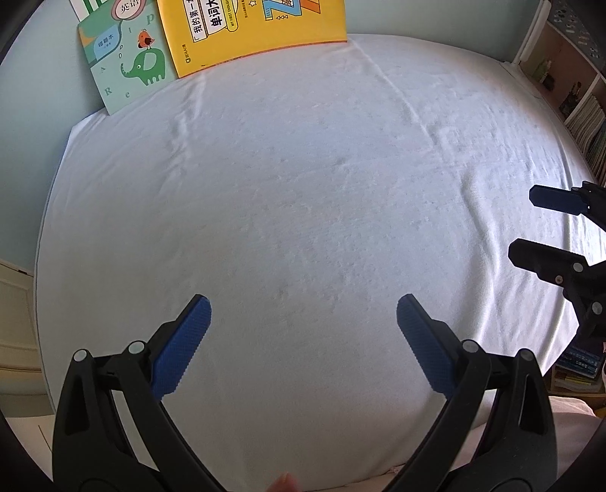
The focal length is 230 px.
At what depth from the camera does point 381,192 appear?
8.64 inches

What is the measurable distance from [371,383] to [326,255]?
0.12 meters

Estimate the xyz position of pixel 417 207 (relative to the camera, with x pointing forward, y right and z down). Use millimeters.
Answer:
(211, 112, -34)

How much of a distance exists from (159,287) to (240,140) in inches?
7.88

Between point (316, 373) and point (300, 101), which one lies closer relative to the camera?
point (316, 373)

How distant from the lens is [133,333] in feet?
0.61

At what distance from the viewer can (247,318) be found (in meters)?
0.19

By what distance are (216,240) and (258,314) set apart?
3.31 inches

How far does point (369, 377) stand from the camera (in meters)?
0.16

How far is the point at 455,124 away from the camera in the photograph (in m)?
0.25

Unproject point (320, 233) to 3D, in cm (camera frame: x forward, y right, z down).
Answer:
(20.9, 1.4, -0.8)

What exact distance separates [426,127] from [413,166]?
85 millimetres

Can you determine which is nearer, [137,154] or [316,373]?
[316,373]

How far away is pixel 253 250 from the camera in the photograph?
21.0 cm

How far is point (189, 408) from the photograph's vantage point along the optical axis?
0.16 m

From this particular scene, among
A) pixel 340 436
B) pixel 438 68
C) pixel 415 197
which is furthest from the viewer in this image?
pixel 438 68

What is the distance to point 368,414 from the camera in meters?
0.15

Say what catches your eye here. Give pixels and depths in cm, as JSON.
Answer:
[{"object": "wrinkled white bed sheet", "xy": [303, 212], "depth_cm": 21.8}]
